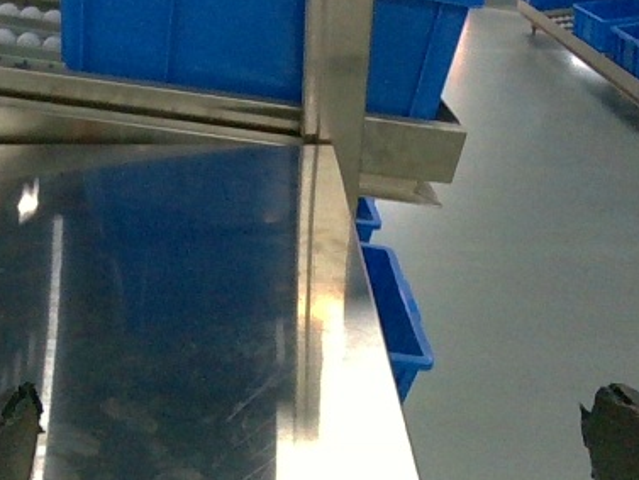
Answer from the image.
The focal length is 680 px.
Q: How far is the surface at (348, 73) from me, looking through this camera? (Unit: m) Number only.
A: 0.71
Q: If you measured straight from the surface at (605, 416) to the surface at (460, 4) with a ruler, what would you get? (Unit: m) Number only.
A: 0.73
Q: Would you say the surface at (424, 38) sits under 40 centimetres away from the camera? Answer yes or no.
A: No.
